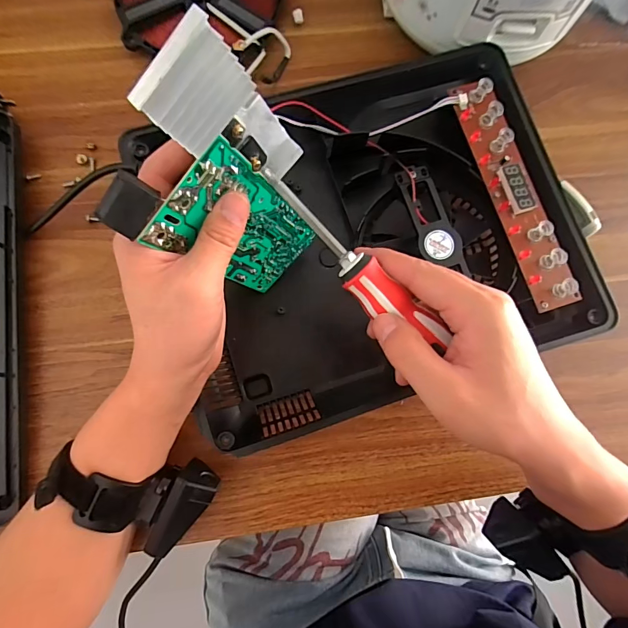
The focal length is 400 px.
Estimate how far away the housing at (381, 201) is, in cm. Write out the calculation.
Opposite edges: (195, 414), (601, 275)
Actual size ≈ 37.6 cm
Size in the image = √((601 − 195)² + (414 − 275)²) = 429 px
Distance = focal length × actual size ÷ size in the image = 400 × 37.6 ÷ 429 = 35.1 cm
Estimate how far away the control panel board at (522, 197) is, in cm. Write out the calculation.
Opposite edges: (469, 83), (563, 307)
Actual size ≈ 20.4 cm
Size in the image = √((563 − 469)² + (307 − 83)²) = 243 px
Distance = focal length × actual size ÷ size in the image = 400 × 20.4 ÷ 243 = 33.6 cm
